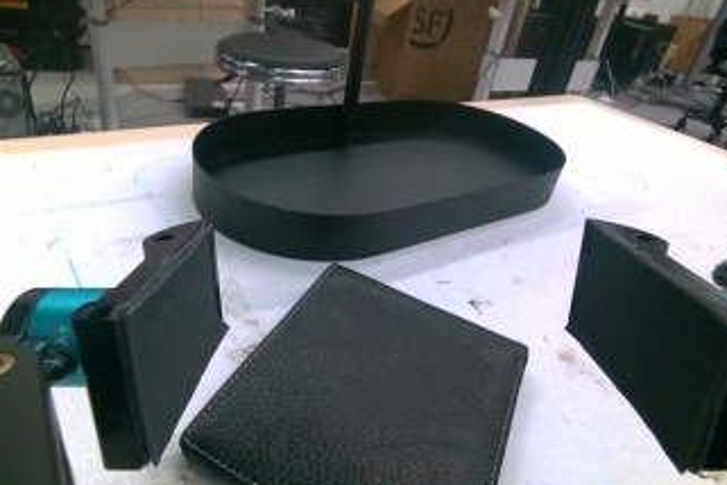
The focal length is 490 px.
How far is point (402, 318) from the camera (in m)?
0.22
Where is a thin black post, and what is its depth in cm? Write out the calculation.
Position in the image: (562, 50)
Endpoints: (550, 27), (586, 40)
Size in the image = √((586 - 550)² + (40 - 27)²) = 38 px
Physical size ≈ 10.4 cm
Depth = focal length · physical size / size in the image = 490 · 10.4 / 38 = 134.1 cm
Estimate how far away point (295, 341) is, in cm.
19.8
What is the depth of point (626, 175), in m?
0.46
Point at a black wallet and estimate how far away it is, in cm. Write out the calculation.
Position in the image: (354, 422)
Endpoints: (246, 360), (498, 469)
Size in the image = √((498 - 246)² + (469 - 360)²) = 275 px
Physical size ≈ 9.7 cm
Depth = focal length · physical size / size in the image = 490 · 9.7 / 275 = 17.3 cm
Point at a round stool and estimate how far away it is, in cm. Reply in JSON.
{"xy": [281, 57], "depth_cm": 112.2}
